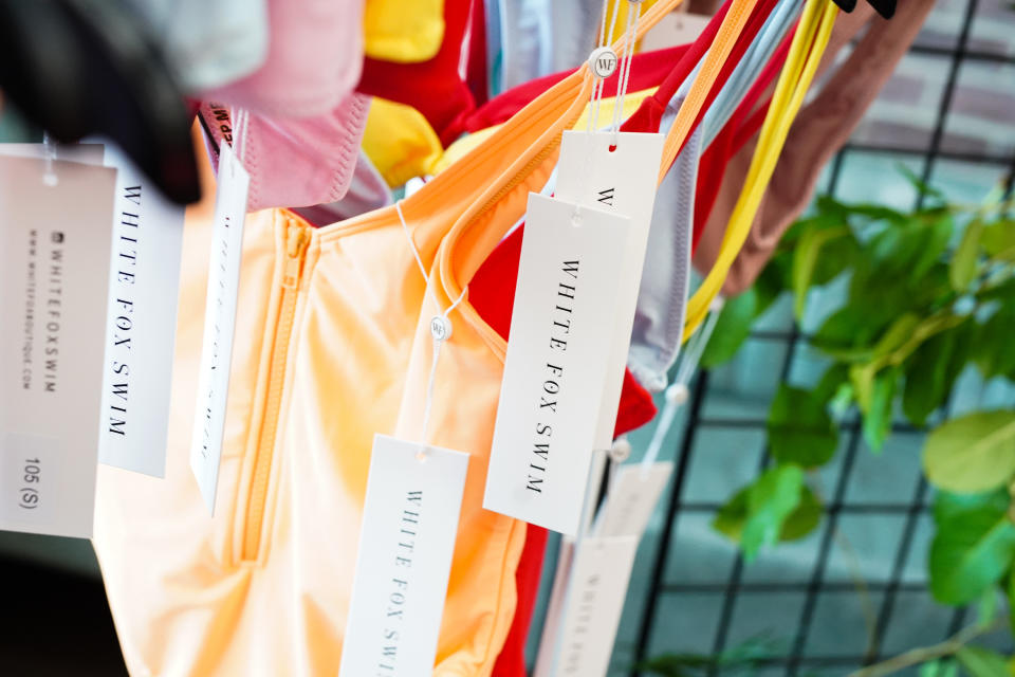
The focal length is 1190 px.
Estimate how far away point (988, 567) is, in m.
0.616
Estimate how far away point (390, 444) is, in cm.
34.2
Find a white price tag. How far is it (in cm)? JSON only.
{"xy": [219, 323], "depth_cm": 30.6}
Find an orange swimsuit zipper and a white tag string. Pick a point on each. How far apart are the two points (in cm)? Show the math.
Orange swimsuit zipper: pixel (274, 389), depth ≈ 37.3 cm
White tag string: pixel (435, 329), depth ≈ 34.0 cm
Offset in the image plane ≈ 5.6 cm
Depth offset = 37.3 - 34.0 = 3.3 cm
Distance = √(offset in the image plane² + depth offset²) = √(5.6² + 3.3²) = 6.5 cm
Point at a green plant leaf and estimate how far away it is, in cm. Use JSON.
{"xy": [790, 526], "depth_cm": 70.8}
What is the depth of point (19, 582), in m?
0.927
